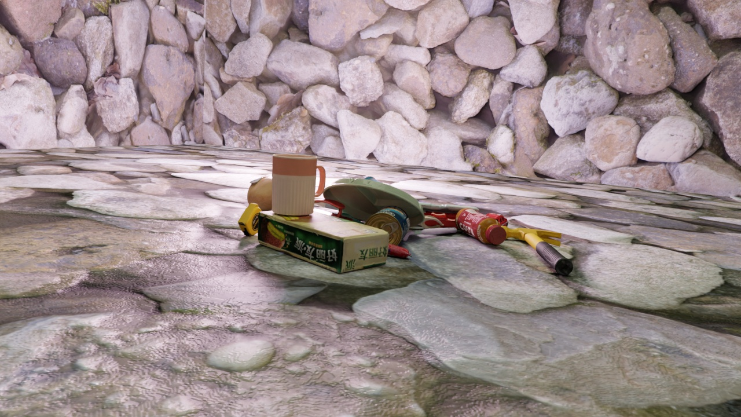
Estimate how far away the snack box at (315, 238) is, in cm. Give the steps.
Endpoints: (257, 222), (387, 258)
Actual span ≈ 24.2 cm
Apparent span = √((387 − 257)² + (258 − 222)²) = 135 px
Focal length ≈ 530 px
Depth = focal length × actual span / apparent span = 530 × 24.2 / 135 = 95.0 cm
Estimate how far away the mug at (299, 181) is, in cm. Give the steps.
Endpoints: (298, 154), (298, 216)
Actual span ≈ 11.6 cm
Apparent span = 216 − 154 = 62 px
Depth = focal length × actual span / apparent span = 530 × 11.6 / 62 = 99.2 cm
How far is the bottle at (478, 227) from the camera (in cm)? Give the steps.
Endpoints: (455, 221), (506, 232)
Actual span ≈ 11.7 cm
Apparent span = √((506 − 455)² + (232 − 221)²) = 52 px
Depth = focal length × actual span / apparent span = 530 × 11.7 / 52 = 119.2 cm
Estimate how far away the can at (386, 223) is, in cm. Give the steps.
Endpoints: (371, 215), (402, 240)
Actual span ≈ 7.9 cm
Apparent span = √((402 − 371)² + (240 − 215)²) = 40 px
Depth = focal length × actual span / apparent span = 530 × 7.9 / 40 = 104.7 cm
